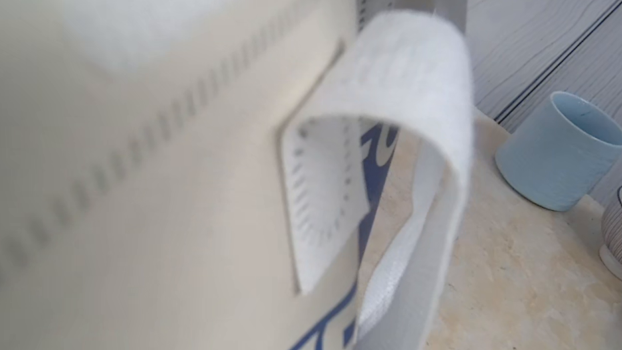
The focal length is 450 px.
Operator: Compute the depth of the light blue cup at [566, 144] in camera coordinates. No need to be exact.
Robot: approximately 18 in
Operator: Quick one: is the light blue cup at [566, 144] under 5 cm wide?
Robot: no
